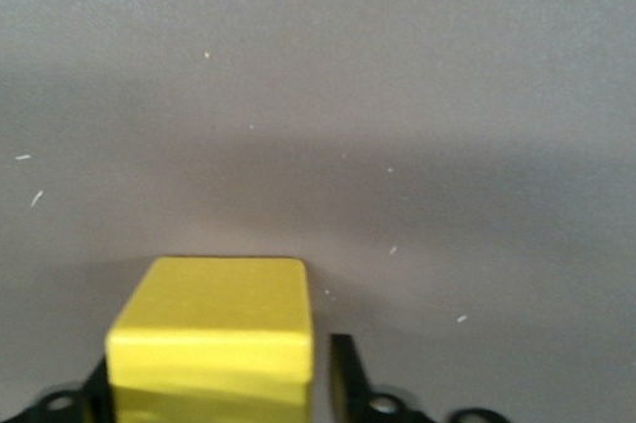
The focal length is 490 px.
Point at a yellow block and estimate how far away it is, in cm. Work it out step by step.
Pixel: (211, 346)
Edge pixels: (109, 369), (311, 369)
Size in the image = 311 - 109 = 202 px
Physical size ≈ 4.8 cm
Distance from the camera = focal length × physical size / size in the image = 490 × 4.8 / 202 = 11.6 cm
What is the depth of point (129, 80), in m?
0.149
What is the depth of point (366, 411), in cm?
11.2
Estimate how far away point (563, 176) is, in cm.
15.5
